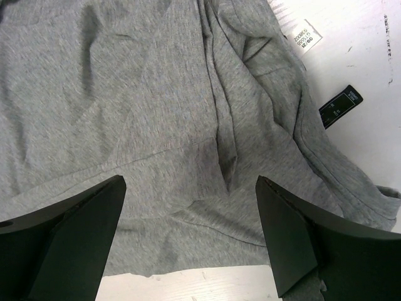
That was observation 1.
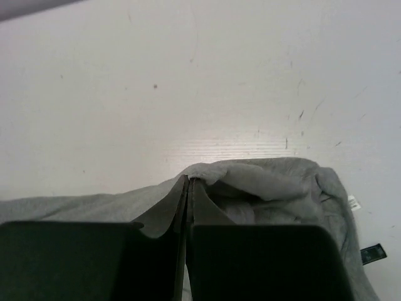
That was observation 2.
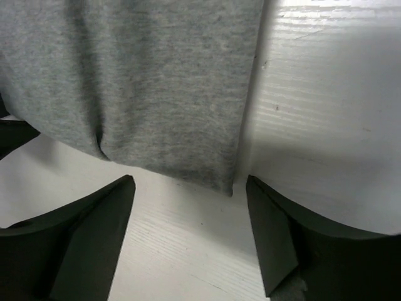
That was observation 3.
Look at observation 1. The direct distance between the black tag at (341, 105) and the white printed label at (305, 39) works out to 5.6 cm.
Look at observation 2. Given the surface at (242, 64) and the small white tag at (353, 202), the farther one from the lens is the surface at (242, 64).
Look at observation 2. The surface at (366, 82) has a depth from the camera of 32.1 cm.
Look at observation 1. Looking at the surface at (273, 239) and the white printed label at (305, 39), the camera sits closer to the surface at (273, 239).
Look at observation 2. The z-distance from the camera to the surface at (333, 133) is 31.9 cm.
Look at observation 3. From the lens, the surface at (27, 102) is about 17.7 cm away.
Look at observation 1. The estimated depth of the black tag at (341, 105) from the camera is 18.3 cm.
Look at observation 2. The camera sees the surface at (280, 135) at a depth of 33.7 cm.
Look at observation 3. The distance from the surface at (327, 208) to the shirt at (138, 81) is 12.6 cm.
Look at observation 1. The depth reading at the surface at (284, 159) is 19.6 cm.
